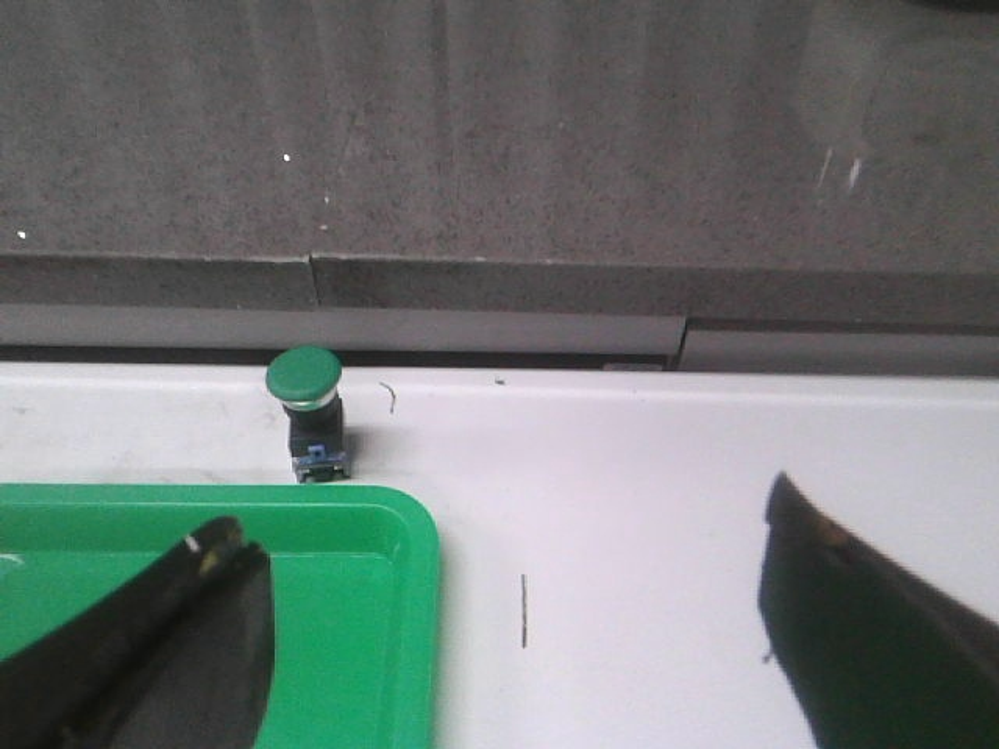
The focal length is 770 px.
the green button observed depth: 39.5 centimetres
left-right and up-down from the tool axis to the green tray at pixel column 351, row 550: 7.9 centimetres left and 16.5 centimetres down
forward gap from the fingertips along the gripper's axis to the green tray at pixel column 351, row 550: 24.2 centimetres
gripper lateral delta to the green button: 10.3 centimetres left
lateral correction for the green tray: Left
